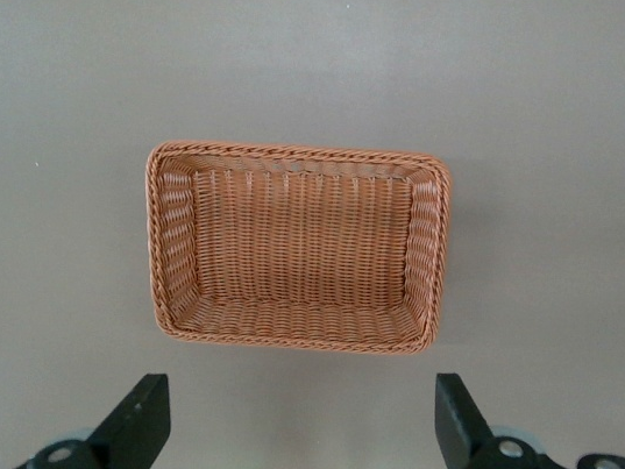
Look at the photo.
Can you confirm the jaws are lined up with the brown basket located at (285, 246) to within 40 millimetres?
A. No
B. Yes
A
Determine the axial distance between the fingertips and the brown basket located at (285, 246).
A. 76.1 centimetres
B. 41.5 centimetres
B
